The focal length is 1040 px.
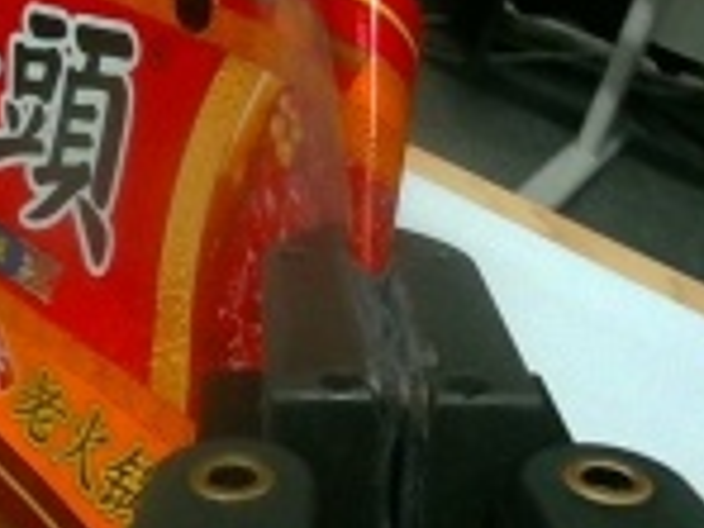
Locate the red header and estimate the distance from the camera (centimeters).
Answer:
[64,154], 14.2 centimeters

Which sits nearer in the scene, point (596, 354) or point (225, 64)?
point (225, 64)

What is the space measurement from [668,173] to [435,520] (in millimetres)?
1948

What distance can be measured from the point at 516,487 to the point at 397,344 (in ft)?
0.057

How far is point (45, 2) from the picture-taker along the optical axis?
0.452 feet

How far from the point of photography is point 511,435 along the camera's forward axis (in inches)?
3.14

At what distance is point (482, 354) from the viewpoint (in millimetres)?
85

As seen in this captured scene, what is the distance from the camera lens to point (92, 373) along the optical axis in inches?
5.67

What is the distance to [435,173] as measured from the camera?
1.878ft

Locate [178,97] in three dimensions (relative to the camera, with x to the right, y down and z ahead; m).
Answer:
(-0.021, -0.020, 0.123)

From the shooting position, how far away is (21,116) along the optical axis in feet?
0.484

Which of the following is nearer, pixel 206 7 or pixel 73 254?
pixel 206 7

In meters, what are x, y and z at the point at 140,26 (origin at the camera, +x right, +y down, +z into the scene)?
(-0.026, -0.029, 0.126)

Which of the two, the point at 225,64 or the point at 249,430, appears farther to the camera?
the point at 225,64

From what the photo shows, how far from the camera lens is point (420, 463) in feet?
0.261

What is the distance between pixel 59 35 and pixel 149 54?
0.064 feet

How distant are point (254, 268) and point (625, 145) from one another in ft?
6.400

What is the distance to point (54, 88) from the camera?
0.461 ft
